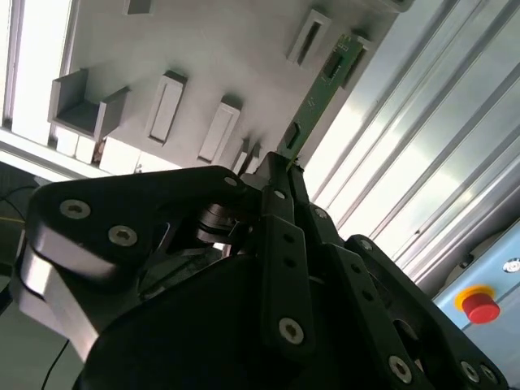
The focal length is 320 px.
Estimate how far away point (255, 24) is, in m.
0.230
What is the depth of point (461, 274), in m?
0.317
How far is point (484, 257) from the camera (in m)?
0.300
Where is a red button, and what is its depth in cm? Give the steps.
Location: (481, 309)
Endpoints: (472, 295), (489, 321)
Apparent span = √((489 - 472)² + (321 - 295)²) = 31 px
Real span ≈ 2.8 cm
Depth = focal length × real span / apparent span = 320 × 2.8 / 31 = 28.9 cm
